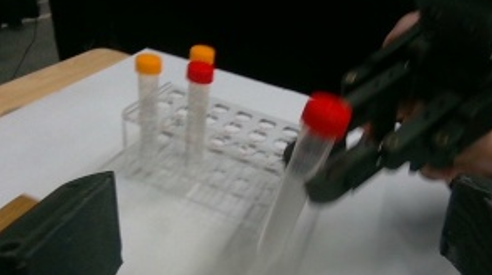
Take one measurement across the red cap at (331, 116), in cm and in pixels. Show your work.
Actual span ~ 2.1 cm
Endpoints: (304, 107), (348, 122)
Span in the image = sqrt((348 - 304)**2 + (122 - 107)**2) = 46 px
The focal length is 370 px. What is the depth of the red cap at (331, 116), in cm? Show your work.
Distance from the camera = focal length * actual span / span in the image = 370 * 2.1 / 46 = 16.9 cm
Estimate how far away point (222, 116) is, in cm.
34.1
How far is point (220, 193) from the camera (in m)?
0.33
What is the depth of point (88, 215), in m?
0.08
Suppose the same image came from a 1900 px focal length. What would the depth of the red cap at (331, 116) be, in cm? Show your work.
Distance from the camera = focal length * actual span / span in the image = 1900 * 2.1 / 46 = 86.7 cm
